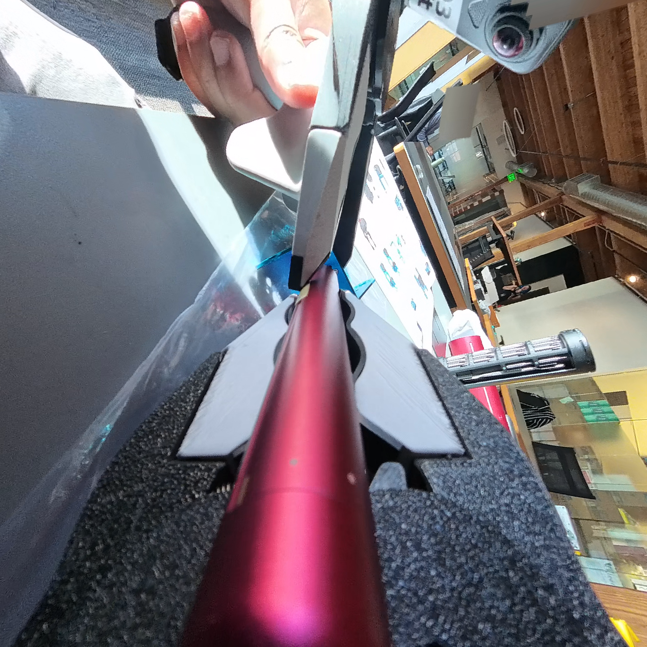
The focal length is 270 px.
Prompt: Could you estimate how far the printed sheet at (385, 227) is from the camera? [mm] Return JSON.
Response: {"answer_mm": 413}

Prompt: How far does the screwdriver at (301, 455) lie from the point of view of this shot? [mm] Return JSON.
Response: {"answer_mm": 50}

Prompt: Okay, how far behind the black bit holder at (518, 357) does point (413, 267) sit? [mm] Return JSON.
Response: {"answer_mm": 119}

